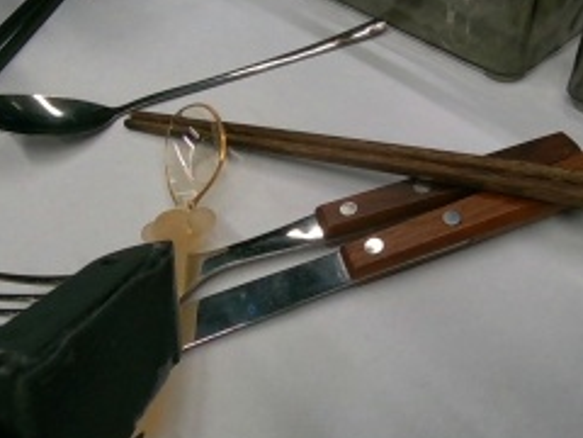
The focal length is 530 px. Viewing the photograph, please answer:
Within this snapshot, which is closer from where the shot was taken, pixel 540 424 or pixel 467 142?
pixel 540 424

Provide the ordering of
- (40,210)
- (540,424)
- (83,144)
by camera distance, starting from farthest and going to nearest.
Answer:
(83,144)
(40,210)
(540,424)

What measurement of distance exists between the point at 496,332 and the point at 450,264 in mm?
27

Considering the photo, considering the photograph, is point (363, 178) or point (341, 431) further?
point (363, 178)

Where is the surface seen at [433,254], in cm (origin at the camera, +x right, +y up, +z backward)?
(4.5, -1.1, -16.1)

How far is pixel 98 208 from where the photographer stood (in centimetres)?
20.9

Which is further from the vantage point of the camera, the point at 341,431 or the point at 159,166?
the point at 159,166

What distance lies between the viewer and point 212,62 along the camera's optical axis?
0.265 metres

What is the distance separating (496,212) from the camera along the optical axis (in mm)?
161

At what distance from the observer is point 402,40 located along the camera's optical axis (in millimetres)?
252

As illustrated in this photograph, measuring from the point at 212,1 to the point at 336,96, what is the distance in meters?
0.121

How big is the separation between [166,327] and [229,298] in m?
0.087

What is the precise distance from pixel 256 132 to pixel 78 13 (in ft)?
0.568

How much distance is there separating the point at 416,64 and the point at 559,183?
0.107 meters

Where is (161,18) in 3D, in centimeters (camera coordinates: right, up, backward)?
(-7.0, 11.0, -30.3)

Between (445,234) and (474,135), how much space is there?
0.202 feet

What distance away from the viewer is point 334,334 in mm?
156

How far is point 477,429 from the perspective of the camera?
5.12 inches

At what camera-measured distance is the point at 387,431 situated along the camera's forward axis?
13.4cm

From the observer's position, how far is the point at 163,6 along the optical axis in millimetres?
312

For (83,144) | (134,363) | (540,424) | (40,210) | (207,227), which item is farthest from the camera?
(83,144)

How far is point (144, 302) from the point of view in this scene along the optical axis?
76mm

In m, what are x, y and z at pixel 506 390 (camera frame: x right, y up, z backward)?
(0.058, -0.046, -0.135)
